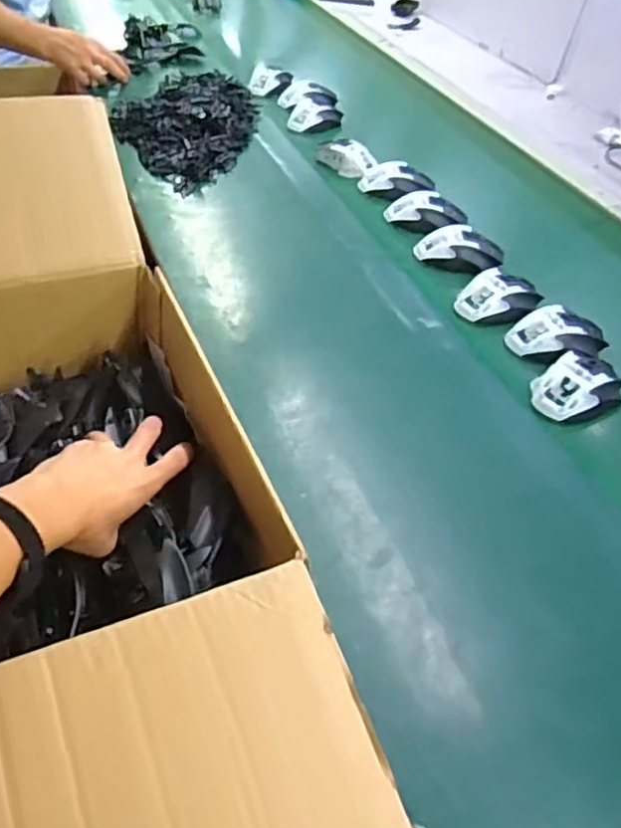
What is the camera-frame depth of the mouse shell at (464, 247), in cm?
87.2
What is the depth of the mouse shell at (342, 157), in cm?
105.6
